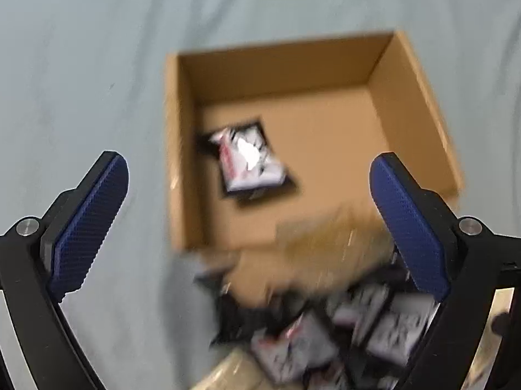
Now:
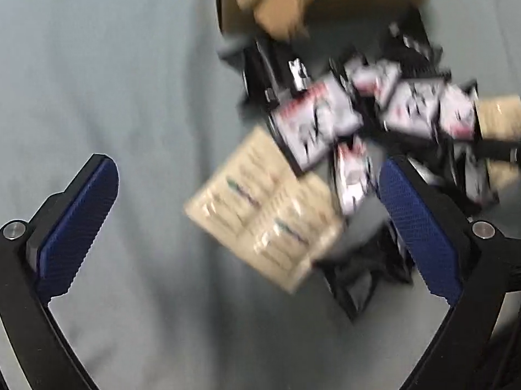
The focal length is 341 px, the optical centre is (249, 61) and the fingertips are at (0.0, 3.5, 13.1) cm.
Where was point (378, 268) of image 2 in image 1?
out of view
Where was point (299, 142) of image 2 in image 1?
[273, 365]
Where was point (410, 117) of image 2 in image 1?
[389, 345]
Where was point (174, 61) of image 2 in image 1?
[149, 293]
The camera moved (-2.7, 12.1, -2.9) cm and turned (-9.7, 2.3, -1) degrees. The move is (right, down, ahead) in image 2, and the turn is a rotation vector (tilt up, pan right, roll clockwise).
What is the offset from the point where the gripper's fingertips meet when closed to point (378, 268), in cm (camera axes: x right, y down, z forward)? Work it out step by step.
Same point in image 1: out of view, so can't triangulate
Estimated depth ≈ 18.6 cm
Right of the camera ≈ 8.6 cm
Down from the camera ≈ 13.9 cm
Offset = (right, down, depth) - fingertips = (8.6, 13.9, 18.6) - (0.0, 3.5, 13.1) = (8.6, 10.4, 5.5) cm
Between the fingers? no
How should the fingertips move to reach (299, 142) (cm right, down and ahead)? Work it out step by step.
Same point in image 1: (273, 365)
Lens distortion: too large to triangulate
Estimated depth ≈ 21.8 cm
Right of the camera ≈ 3.3 cm
Down from the camera ≈ 5.3 cm
Offset = (right, down, depth) - fingertips = (3.3, 5.3, 21.8) - (0.0, 3.5, 13.1) = (3.3, 1.8, 8.7) cm
Between the fingers? no
